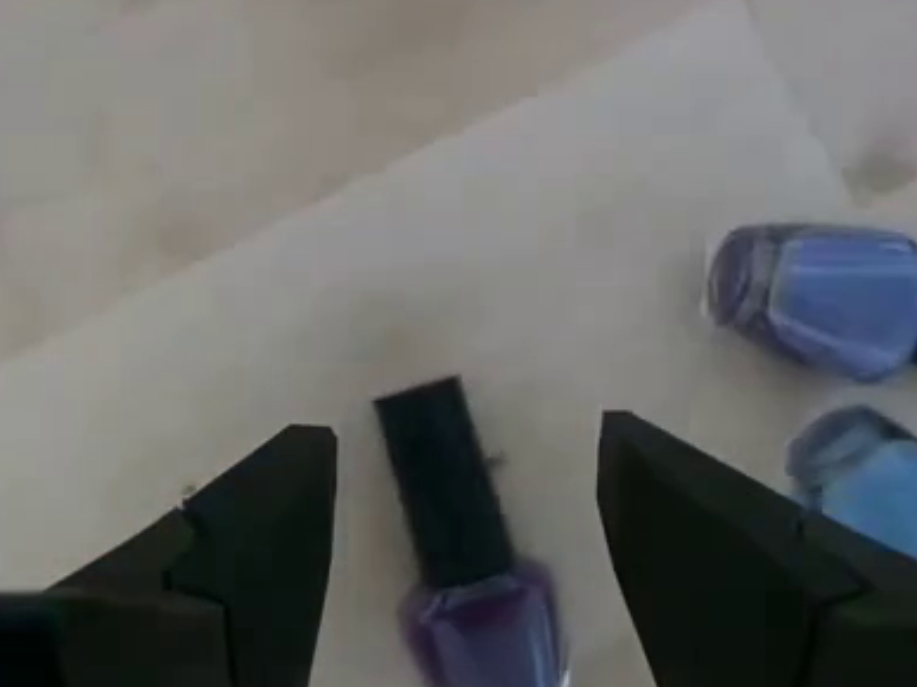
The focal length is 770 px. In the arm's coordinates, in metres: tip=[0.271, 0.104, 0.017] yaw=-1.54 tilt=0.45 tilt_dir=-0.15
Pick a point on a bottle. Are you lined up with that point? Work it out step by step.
Bottle: at (825, 292)
Going straight down, the gripper lands at: (441, 427)
Gap right in the picture: about 0.063 m
Gap up in the picture: about 0.023 m
Picture right, in the arm's axes = (cos(yaw), sin(yaw)) = (cos(-1.54), sin(-1.54)) = (0.031, -1.000)
Picture up, in the arm's axes = (-sin(yaw), cos(yaw)) = (1.000, 0.031)
Move = gap right * picture right + gap up * picture up = 0.063 * (0.031, -1.000) + 0.023 * (1.000, 0.031) = (0.025, -0.062) m
Goal = tip + move = (0.271, 0.104) + (0.025, -0.062) = (0.296, 0.042) m
Length of the move = sqrt(0.025^2 + (-0.062)^2) = 0.067 m
Lined up (within 0.02 m)? 0.067 >= 0.02, so no
